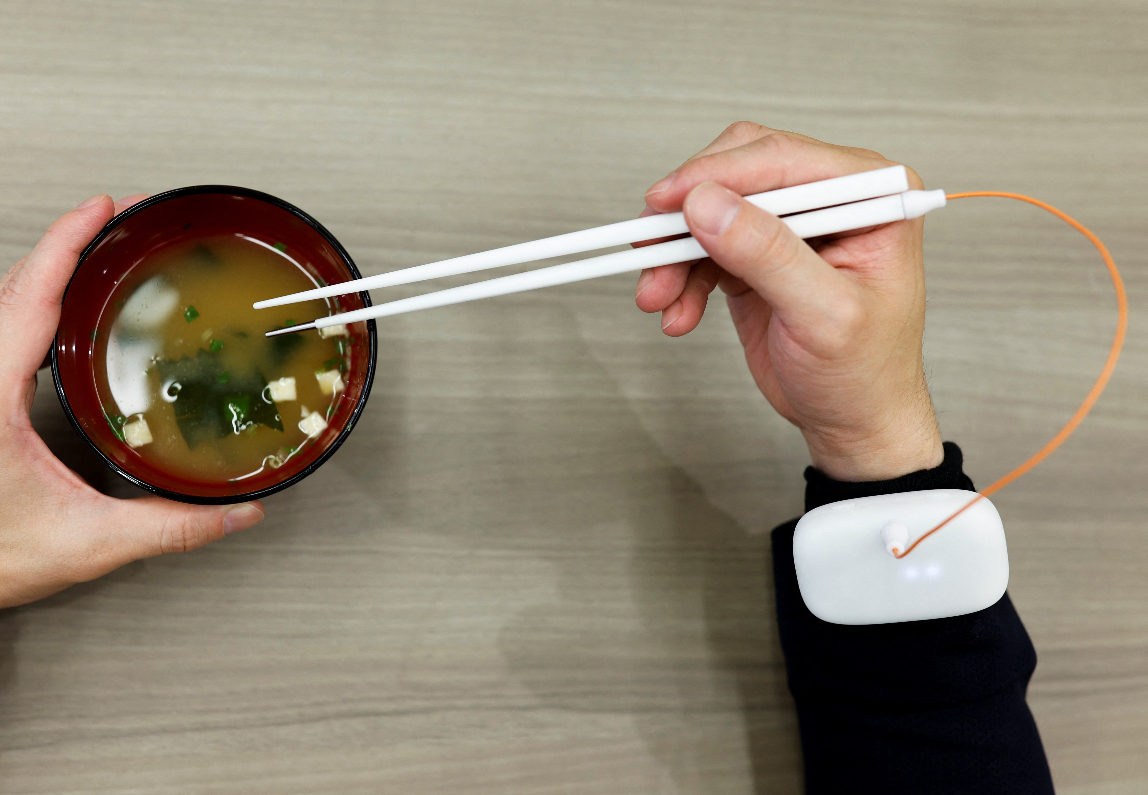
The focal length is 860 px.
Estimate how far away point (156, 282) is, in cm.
32.9
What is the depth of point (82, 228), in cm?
31.0
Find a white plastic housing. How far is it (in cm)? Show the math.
Location: (908, 580)
Edges: (796, 564), (1007, 553)
Size in the image = sqrt((1007 - 796)**2 + (564 - 553)**2) = 211 px
Actual size ~ 7.8 cm
Distance from the camera = focal length * actual size / size in the image = 860 * 7.8 / 211 = 31.8 cm
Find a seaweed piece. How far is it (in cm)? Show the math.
Location: (216, 399)
Edges: (160, 376), (283, 425)
Size in the image = sqrt((283 - 160)**2 + (425 - 376)**2) = 132 px
Actual size ~ 5.1 cm
Distance from the camera = focal length * actual size / size in the image = 860 * 5.1 / 132 = 33.2 cm
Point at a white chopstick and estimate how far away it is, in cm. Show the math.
Location: (643, 255)
Edges: (266, 333), (942, 195)
Size in the image = sqrt((942 - 266)**2 + (333 - 195)**2) = 690 px
Actual size ~ 22.7 cm
Distance from the camera = focal length * actual size / size in the image = 860 * 22.7 / 690 = 28.3 cm
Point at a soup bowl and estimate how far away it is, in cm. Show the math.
Location: (118, 272)
Edges: (65, 413), (336, 240)
Size in the image = sqrt((336 - 65)**2 + (413 - 240)**2) = 322 px
Actual size ~ 11.8 cm
Distance from the camera = focal length * actual size / size in the image = 860 * 11.8 / 322 = 31.5 cm
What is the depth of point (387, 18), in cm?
38.4
